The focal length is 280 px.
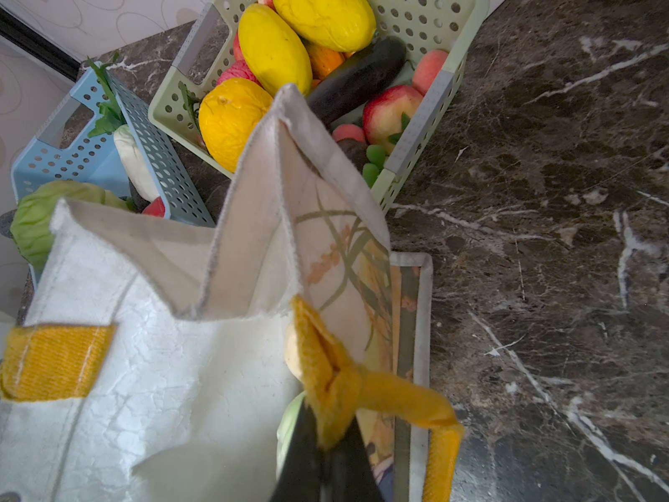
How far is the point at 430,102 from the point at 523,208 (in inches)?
4.90

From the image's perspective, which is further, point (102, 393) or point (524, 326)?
point (524, 326)

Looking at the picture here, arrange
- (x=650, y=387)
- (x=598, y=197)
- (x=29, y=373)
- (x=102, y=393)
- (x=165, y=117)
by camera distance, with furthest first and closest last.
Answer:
(x=165, y=117) → (x=598, y=197) → (x=650, y=387) → (x=102, y=393) → (x=29, y=373)

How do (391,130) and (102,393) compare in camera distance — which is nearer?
(102,393)

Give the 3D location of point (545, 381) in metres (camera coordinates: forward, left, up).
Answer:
(0.224, -0.164, -0.095)

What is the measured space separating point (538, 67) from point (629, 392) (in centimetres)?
26.4

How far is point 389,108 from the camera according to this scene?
25.1 centimetres

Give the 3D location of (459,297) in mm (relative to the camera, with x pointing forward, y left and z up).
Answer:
(254, -111, -39)

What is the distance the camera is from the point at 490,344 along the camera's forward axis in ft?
0.786

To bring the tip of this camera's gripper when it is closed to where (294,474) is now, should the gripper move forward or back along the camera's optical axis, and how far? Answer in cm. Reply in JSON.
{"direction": "back", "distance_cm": 3.2}

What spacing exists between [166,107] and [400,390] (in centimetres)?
37.6

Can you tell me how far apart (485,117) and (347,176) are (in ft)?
0.730

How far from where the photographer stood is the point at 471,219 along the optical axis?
262 mm

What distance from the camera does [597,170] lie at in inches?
9.34

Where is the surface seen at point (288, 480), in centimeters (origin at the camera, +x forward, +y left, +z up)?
(6.2, 1.0, -4.7)

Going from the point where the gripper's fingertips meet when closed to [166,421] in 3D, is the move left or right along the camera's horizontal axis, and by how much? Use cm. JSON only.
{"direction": "left", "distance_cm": 12.0}

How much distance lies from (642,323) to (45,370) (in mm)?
388

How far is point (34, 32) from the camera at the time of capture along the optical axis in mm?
508

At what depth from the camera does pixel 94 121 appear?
0.412 m

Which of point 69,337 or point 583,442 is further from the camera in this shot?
point 583,442

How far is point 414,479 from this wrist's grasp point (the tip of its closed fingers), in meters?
0.208

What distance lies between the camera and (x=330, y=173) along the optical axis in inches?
4.61

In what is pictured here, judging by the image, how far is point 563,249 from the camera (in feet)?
0.771

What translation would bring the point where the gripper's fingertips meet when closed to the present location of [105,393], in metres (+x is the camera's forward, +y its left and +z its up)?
(0.078, 0.141, -0.034)

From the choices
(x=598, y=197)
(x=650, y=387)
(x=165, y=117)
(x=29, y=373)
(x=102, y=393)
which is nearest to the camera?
(x=29, y=373)

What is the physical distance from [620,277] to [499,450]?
0.510ft

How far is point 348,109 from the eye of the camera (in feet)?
0.913
